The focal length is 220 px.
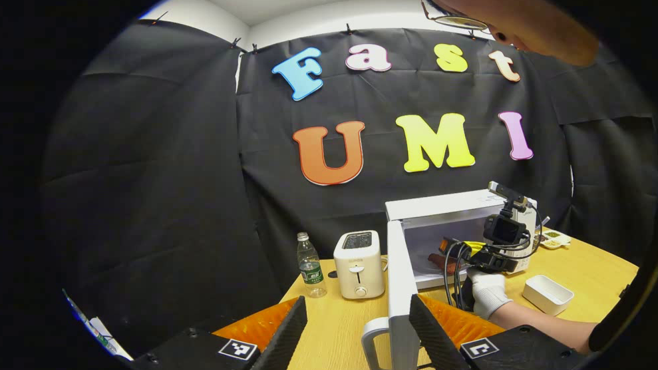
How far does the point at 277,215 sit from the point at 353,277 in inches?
19.77

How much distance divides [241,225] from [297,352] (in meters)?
0.59

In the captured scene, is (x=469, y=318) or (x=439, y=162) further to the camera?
(x=439, y=162)

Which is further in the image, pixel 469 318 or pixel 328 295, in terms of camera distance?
pixel 328 295

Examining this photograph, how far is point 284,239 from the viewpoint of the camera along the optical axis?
0.86 metres

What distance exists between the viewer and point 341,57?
86.2 centimetres

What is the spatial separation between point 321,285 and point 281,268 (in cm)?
42.9

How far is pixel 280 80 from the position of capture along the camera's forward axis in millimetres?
884

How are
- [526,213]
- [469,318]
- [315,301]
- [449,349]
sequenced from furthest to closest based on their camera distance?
[315,301]
[526,213]
[469,318]
[449,349]

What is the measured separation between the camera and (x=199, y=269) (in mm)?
604

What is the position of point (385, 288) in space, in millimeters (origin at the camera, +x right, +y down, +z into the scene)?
(144, 314, 491)

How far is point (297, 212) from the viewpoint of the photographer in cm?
85.4

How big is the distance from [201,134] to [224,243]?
48.1 centimetres

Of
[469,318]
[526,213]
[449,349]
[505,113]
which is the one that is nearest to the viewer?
[449,349]

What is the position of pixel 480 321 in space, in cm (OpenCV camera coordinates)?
(8.1, 8.5, 7.0)

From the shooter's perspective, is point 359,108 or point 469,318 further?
point 359,108

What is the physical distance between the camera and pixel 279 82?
0.89 metres

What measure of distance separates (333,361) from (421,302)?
0.31 metres

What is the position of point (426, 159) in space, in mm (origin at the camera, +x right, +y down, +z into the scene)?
(405, -130, 819)

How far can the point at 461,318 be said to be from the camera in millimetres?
80

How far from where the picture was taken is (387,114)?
843 mm

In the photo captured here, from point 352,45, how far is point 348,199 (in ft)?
2.87

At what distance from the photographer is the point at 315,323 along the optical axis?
38.8cm
